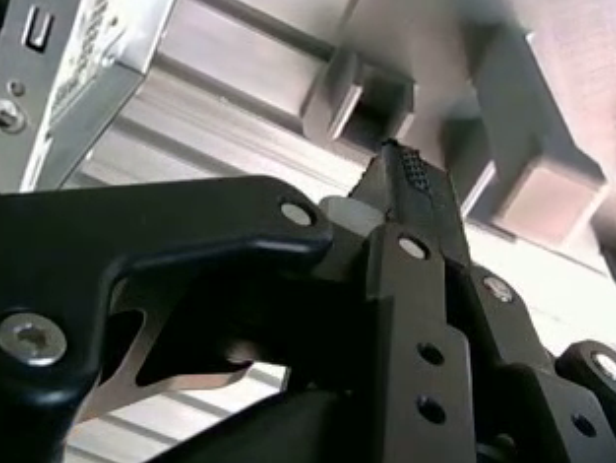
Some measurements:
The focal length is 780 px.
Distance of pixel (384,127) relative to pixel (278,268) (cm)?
Between pixel (278,268) and pixel (384,127), the distance is 25.1 cm.
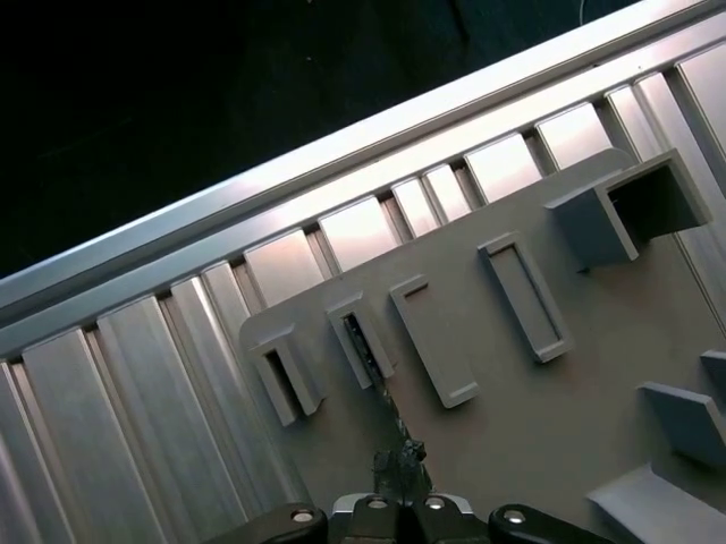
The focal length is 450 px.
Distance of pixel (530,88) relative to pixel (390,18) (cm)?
Between pixel (390,18) and pixel (530,88), the distance is 96.8 cm.
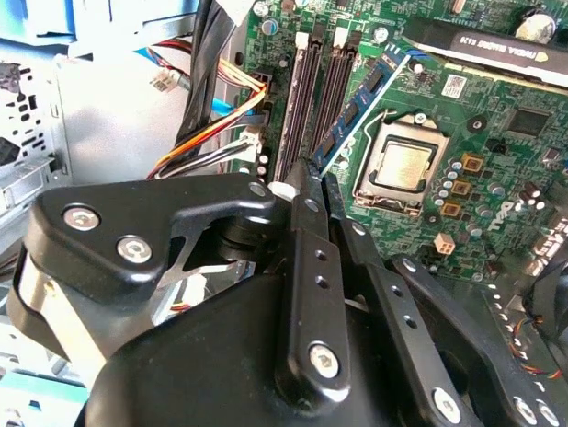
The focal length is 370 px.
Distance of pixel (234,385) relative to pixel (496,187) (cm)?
Between pixel (496,187) and pixel (234,385), the distance is 24.6 cm.
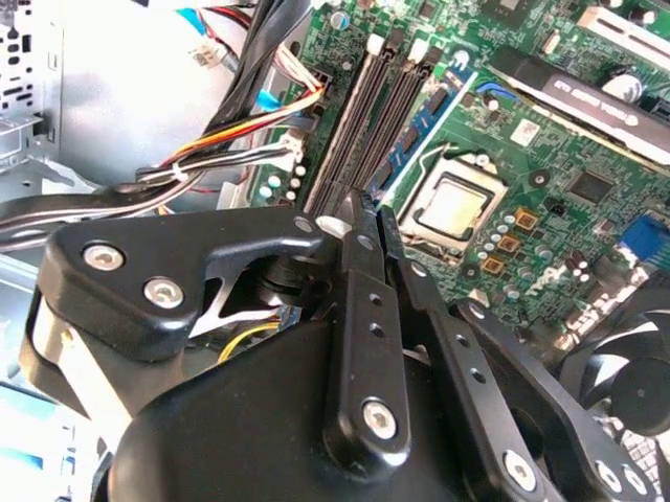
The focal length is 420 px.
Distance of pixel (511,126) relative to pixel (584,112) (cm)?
Between pixel (584,112) and pixel (511,126), the distance is 7.6 cm.
